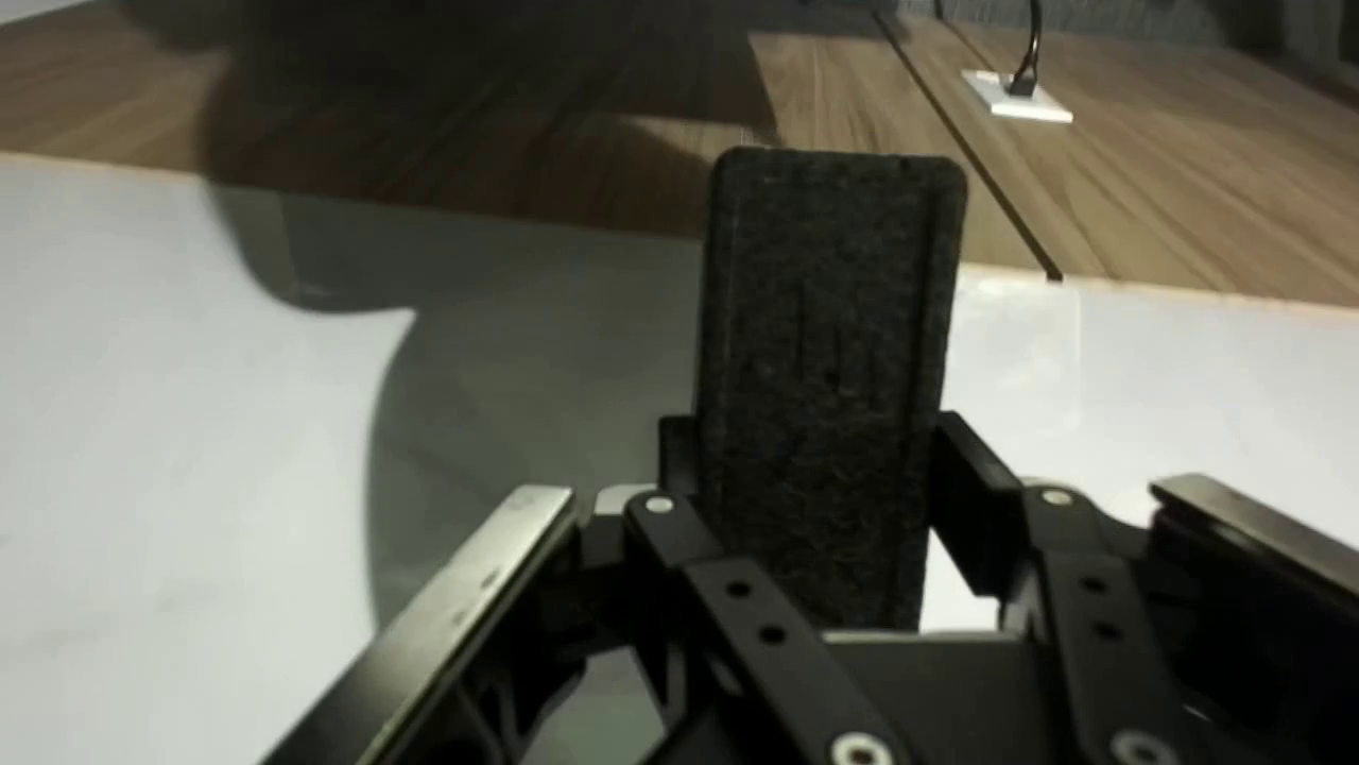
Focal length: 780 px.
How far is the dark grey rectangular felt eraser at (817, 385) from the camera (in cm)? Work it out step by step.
Actual size ≈ 4.9 cm
Edges: (696, 372), (940, 399)
Size in the image = √((940 − 696)² + (399 − 372)²) = 245 px
Depth = focal length × actual size / size in the image = 780 × 4.9 / 245 = 15.6 cm
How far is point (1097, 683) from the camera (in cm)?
7.9
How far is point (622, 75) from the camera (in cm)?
78.5
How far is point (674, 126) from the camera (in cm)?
68.1
